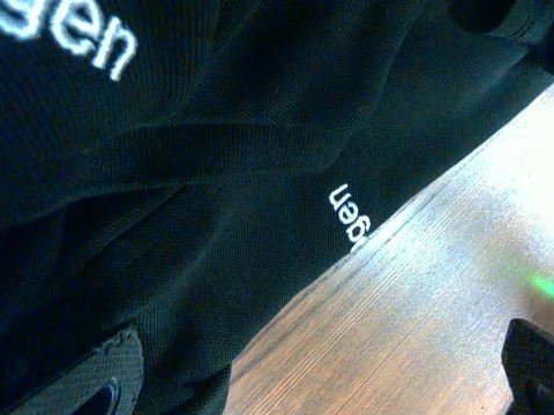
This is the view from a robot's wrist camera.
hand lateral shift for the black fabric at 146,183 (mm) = left: 41
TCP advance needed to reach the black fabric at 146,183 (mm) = 11
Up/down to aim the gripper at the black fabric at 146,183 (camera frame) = up
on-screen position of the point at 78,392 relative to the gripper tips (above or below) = below
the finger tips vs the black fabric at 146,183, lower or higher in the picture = lower
